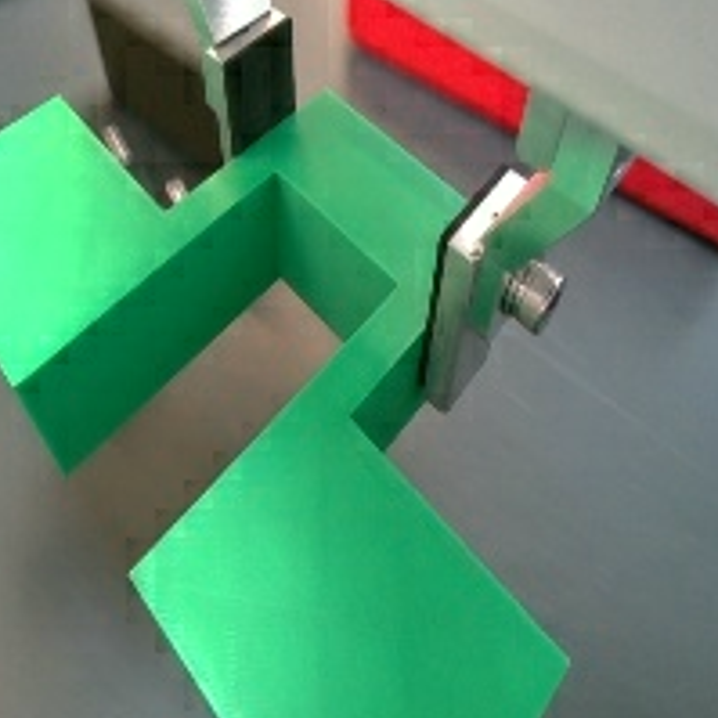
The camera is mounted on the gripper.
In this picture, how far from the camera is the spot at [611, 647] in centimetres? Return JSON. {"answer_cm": 18.5}
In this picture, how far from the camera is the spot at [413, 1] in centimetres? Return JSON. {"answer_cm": 7.9}
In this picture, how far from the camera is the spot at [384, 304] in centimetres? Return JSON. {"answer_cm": 13.5}
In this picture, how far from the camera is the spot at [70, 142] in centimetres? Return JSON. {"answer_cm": 15.6}
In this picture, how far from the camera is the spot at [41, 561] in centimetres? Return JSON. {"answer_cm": 18.8}
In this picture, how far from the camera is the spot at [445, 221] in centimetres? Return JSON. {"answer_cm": 15.0}
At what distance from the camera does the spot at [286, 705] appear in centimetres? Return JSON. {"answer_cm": 9.5}
